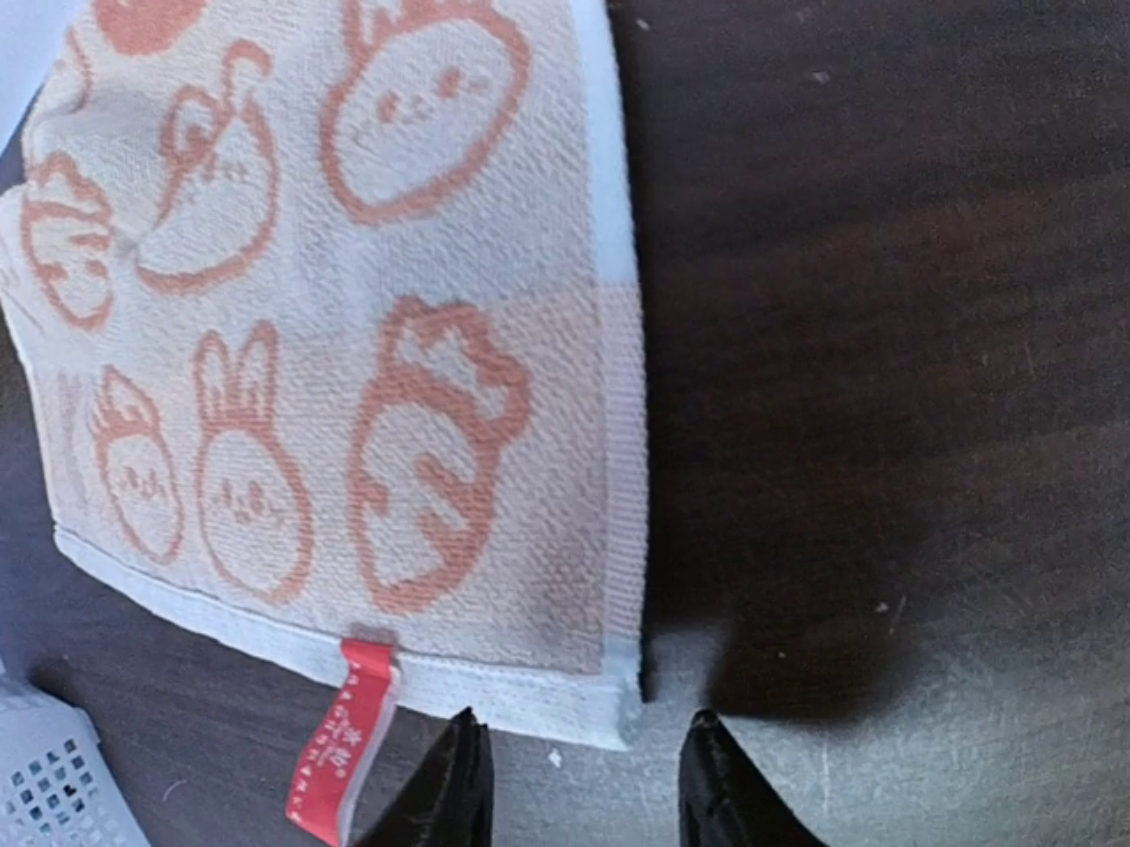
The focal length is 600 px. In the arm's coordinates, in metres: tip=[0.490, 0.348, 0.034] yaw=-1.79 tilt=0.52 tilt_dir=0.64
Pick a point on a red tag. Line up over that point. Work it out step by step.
Red tag: pixel (339, 757)
Spot straight below the gripper: (598, 720)
Gap right in the image ≈ -0.052 m
Gap up in the image ≈ -0.017 m
Image right, in the arm's axes = (cos(yaw), sin(yaw)) = (cos(-1.79), sin(-1.79)) = (-0.217, -0.976)
Image up, in the arm's axes = (-sin(yaw), cos(yaw)) = (0.976, -0.217)
Move = gap right × image right + gap up × image up = -0.052 × (-0.217, -0.976) + (-0.017) × (0.976, -0.217) = (-0.005, 0.054) m
Goal = tip + move = (0.490, 0.348) + (-0.005, 0.054) = (0.485, 0.402) m
Distance to move = √((-0.005)² + 0.054²) = 0.054 m
Lined up before the move (within 0.02 m)? 0.054 ≥ 0.02, so no
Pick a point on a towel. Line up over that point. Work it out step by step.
Towel: pixel (320, 290)
Spot straight below the gripper: (598, 720)
Gap right in the image ≈ -0.058 m
Gap up in the image ≈ 0.079 m
Image right, in the arm's axes = (cos(yaw), sin(yaw)) = (cos(-1.79), sin(-1.79)) = (-0.217, -0.976)
Image up, in the arm's axes = (-sin(yaw), cos(yaw)) = (0.976, -0.217)
Move = gap right × image right + gap up × image up = -0.058 × (-0.217, -0.976) + 0.079 × (0.976, -0.217) = (0.090, 0.039) m
Goal = tip + move = (0.490, 0.348) + (0.090, 0.039) = (0.580, 0.387) m
Distance to move = √(0.090² + 0.039²) = 0.098 m
Lined up before the move (within 0.02 m)? 0.098 ≥ 0.02, so no
